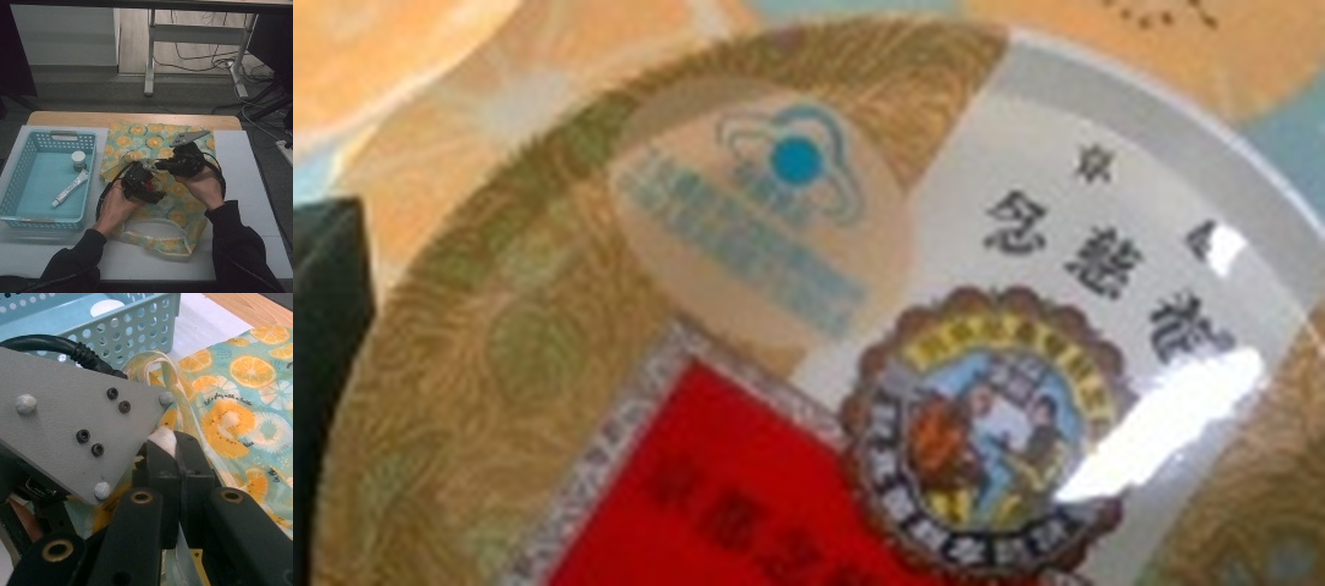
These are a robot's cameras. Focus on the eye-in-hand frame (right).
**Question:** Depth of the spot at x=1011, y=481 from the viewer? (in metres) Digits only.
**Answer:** 0.070

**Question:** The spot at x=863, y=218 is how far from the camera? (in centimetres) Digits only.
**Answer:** 7.0

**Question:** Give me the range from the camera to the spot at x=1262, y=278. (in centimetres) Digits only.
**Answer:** 7.2

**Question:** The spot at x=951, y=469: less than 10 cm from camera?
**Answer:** yes

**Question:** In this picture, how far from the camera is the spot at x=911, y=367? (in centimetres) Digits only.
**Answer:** 7.0

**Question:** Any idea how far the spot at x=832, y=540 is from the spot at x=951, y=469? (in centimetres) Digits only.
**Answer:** 0.8

